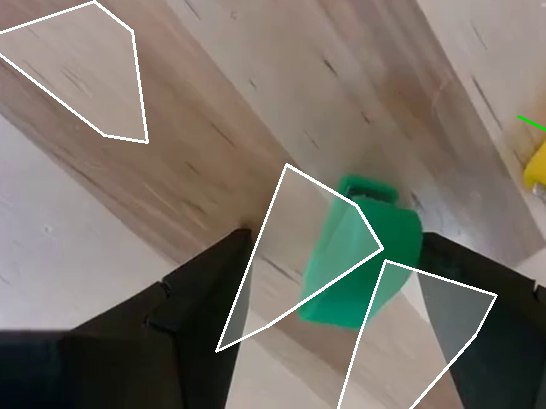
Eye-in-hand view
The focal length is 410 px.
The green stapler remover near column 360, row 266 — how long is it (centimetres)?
4
